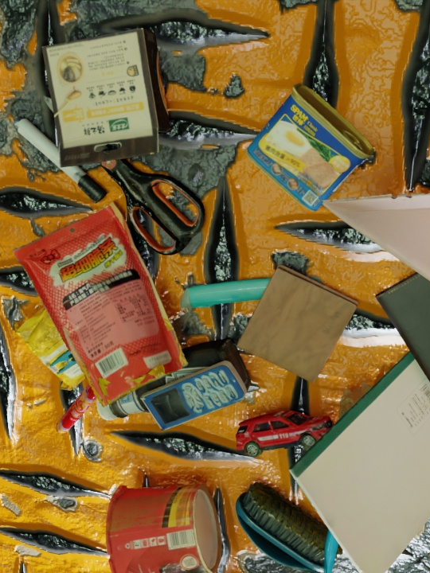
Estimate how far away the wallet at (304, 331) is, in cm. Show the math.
Edges: (319, 282), (277, 365)
Physical size ~ 10.5 cm
Size in the image = sqrt((319 - 277)**2 + (365 - 282)**2) = 93 px
Focal length ~ 730 px
Depth = focal length * physical size / size in the image = 730 * 10.5 / 93 = 82.4 cm
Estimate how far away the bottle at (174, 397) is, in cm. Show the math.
Edges: (101, 416), (243, 362)
Physical size ~ 18.5 cm
Size in the image = sqrt((243 - 101)**2 + (416 - 362)**2) = 152 px
Depth = focal length * physical size / size in the image = 730 * 18.5 / 152 = 88.8 cm
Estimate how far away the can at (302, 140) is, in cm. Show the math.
Edges: (291, 90), (372, 161)
Physical size ~ 10.8 cm
Size in the image = sqrt((372 - 291)**2 + (161 - 90)**2) = 108 px
Depth = focal length * physical size / size in the image = 730 * 10.8 / 108 = 73.0 cm
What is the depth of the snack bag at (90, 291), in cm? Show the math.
Edges: (64, 226), (141, 385)
Physical size ~ 20.0 cm
Size in the image = sqrt((141 - 64)**2 + (385 - 226)**2) = 177 px
Depth = focal length * physical size / size in the image = 730 * 20.0 / 177 = 82.5 cm
